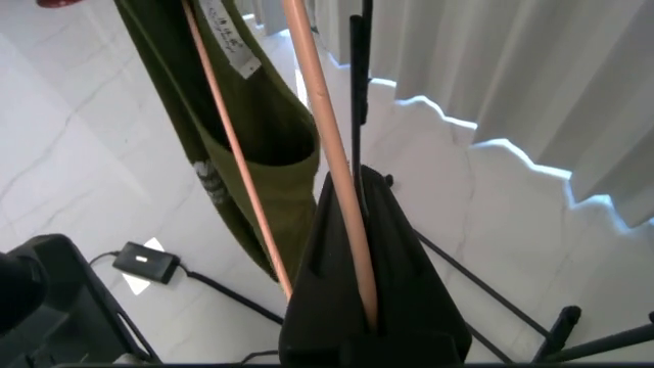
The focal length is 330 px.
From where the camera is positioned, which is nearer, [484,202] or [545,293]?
[545,293]

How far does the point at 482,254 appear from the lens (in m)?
1.14

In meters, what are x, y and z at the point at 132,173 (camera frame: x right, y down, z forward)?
(-0.829, -0.049, 1.423)

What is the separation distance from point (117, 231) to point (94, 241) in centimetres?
8.5

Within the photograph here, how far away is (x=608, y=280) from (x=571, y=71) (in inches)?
26.81

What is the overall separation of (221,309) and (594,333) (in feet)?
3.77

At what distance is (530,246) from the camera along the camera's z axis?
3.733ft

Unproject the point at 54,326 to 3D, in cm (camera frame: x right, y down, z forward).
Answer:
(-29.3, 15.4, 35.6)

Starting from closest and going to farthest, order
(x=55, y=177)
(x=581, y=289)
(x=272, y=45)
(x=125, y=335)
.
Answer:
1. (x=125, y=335)
2. (x=581, y=289)
3. (x=55, y=177)
4. (x=272, y=45)

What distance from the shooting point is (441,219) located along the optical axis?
4.007 feet

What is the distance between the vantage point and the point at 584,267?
1.08 meters

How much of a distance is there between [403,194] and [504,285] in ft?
1.51

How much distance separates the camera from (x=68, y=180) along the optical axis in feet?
4.65

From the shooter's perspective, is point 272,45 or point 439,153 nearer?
point 439,153

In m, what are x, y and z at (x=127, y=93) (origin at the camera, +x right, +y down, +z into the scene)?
(-1.028, -0.475, 1.717)

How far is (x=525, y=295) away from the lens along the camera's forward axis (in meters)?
1.05

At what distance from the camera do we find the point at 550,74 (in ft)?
3.54

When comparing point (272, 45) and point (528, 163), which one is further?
point (272, 45)

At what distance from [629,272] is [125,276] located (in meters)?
1.70

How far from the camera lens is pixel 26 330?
34.9 cm

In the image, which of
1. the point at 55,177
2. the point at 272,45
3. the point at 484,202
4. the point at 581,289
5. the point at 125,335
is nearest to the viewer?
the point at 125,335

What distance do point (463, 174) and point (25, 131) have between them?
6.742 ft

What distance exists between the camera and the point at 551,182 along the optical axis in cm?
126.7
